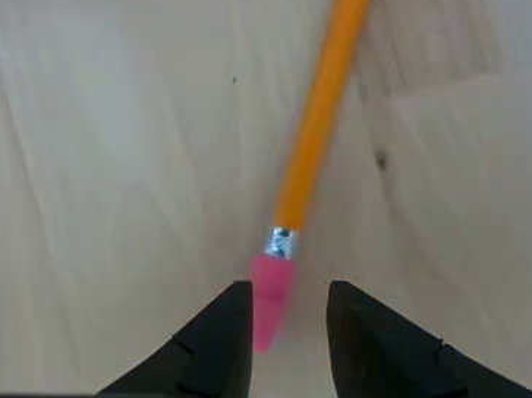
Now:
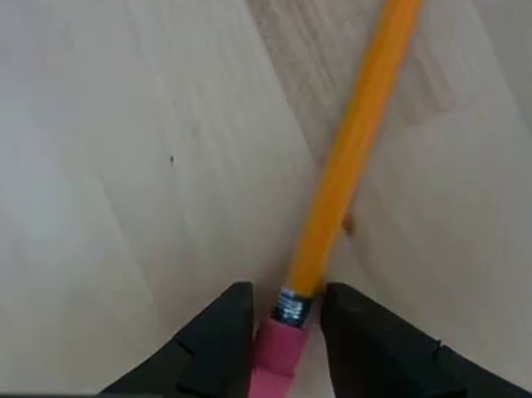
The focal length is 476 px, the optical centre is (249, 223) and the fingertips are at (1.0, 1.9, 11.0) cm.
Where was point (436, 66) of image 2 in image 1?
[486, 21]
